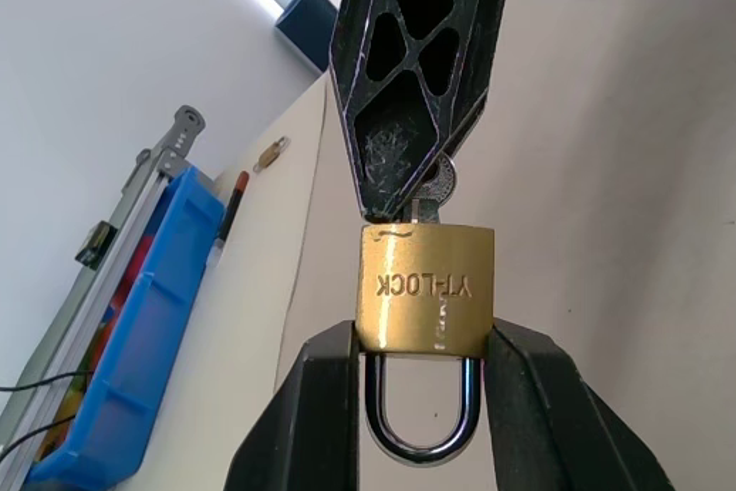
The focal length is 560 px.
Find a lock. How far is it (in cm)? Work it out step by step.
Pixel: (425, 273)
Edge pixels: (358, 285), (491, 293)
Span in the image = √((491 − 358)² + (293 − 285)²) = 133 px
True span ≈ 2.2 cm
Depth = focal length × true span / span in the image = 560 × 2.2 / 133 = 9.3 cm
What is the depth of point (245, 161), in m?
0.717
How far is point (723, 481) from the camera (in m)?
0.143
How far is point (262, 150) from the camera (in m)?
0.689
